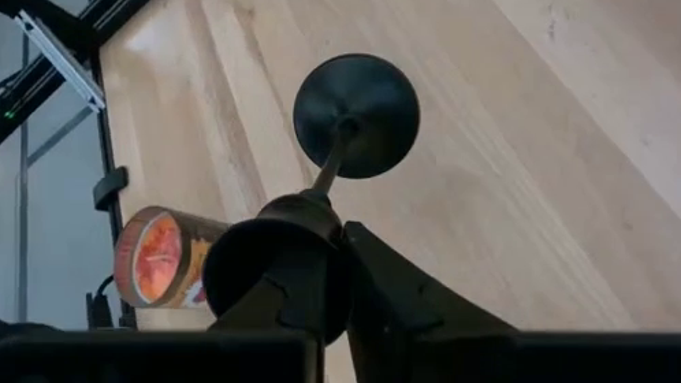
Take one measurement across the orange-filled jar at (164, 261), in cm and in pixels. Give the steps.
Real size ≈ 6.9 cm
Edges: (153, 306), (177, 213)
Size in the image = √((177 − 153)² + (306 − 213)²) = 96 px
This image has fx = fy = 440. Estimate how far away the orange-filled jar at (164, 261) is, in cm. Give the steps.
Depth = focal length × real size / size in the image = 440 × 6.9 / 96 = 31.6 cm
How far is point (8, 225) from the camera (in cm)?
234.8
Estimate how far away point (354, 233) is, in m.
0.096
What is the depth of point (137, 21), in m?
0.602
